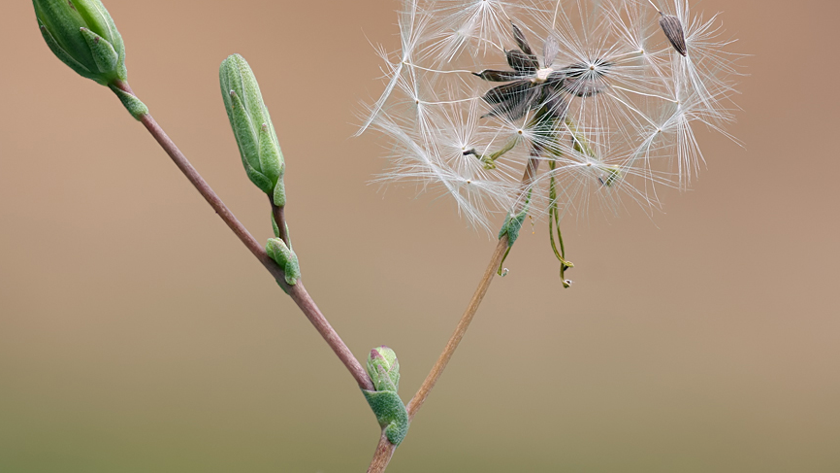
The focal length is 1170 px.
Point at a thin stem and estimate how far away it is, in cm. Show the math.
Position in the image: (256, 251)
Opposite edges: (116, 84), (372, 388)
Size in pixels = sqrt((372 - 116)^2 + (388 - 84)^2) = 397 px
Physical size ≈ 2.0 cm
Distance = focal length * physical size / size in pixels = 1170 * 2.0 / 397 = 5.9 cm
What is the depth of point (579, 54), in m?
0.06
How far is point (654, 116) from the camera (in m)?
0.07
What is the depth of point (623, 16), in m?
0.07
